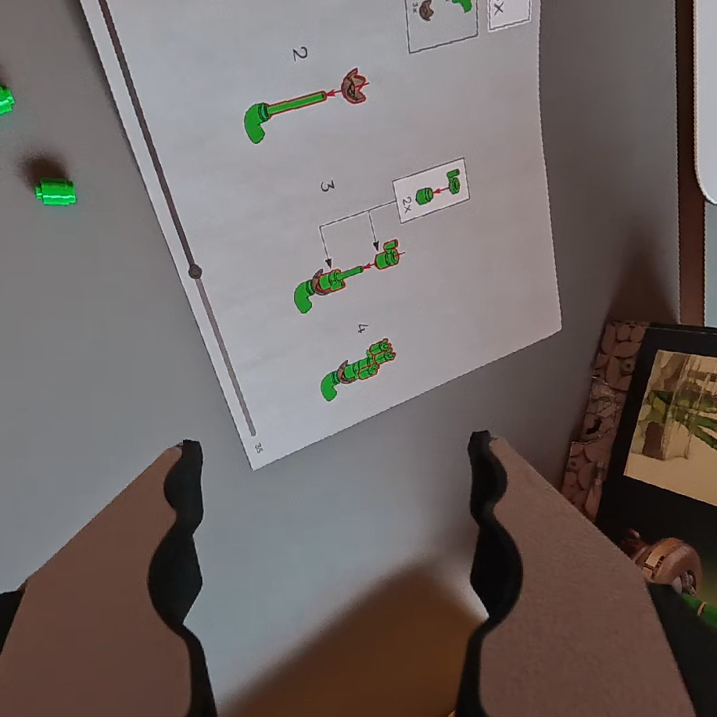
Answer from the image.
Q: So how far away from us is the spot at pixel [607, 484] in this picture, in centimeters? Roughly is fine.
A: 33
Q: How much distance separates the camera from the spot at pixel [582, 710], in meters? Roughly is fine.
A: 0.07
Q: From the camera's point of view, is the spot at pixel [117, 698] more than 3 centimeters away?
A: Yes
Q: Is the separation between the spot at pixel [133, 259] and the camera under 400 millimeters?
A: Yes
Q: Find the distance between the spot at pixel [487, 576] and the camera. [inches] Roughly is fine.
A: 4
